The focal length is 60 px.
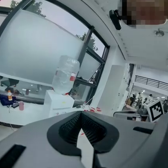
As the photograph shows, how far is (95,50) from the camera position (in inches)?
68.16

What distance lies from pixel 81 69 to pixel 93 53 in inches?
22.28

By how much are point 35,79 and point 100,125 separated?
1249 mm

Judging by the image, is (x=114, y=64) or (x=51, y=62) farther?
(x=114, y=64)

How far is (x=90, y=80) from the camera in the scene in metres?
2.02

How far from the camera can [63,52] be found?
1.09m

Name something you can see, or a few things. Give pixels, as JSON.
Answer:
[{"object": "clear bottle", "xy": [65, 75]}]

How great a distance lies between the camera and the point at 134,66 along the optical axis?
4.87 meters

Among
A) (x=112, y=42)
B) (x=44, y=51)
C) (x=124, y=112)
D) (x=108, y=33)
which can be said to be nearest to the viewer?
(x=124, y=112)

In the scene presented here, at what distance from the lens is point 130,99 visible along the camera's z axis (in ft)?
16.86

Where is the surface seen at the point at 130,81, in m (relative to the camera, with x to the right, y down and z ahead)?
(4.576, -0.255, 4.959)

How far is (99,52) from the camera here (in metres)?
1.87

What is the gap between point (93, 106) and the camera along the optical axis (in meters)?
1.84

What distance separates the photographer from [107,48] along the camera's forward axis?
2000 mm

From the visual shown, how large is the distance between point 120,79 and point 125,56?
1.90m

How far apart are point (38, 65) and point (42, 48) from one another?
314 mm

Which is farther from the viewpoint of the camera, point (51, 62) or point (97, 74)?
point (97, 74)

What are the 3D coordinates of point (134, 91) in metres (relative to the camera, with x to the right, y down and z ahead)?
(5.167, 0.788, 5.117)
